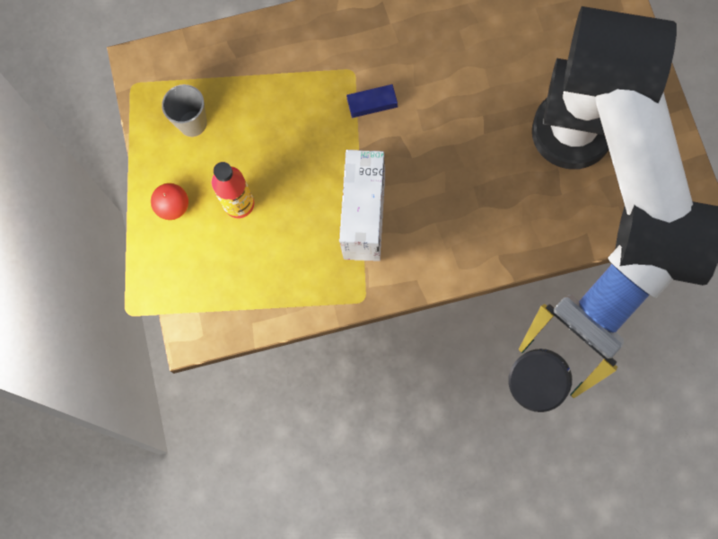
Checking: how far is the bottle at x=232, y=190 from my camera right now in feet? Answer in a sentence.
Measured from the camera, the bottle at x=232, y=190 is 5.2 feet away.
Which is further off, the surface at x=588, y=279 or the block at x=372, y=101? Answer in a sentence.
Comparing the block at x=372, y=101 and the surface at x=588, y=279, the more distant object is the surface at x=588, y=279.
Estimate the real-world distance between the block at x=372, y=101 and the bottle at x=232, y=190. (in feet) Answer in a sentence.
The bottle at x=232, y=190 lies at a distance from the block at x=372, y=101 of about 1.0 feet.
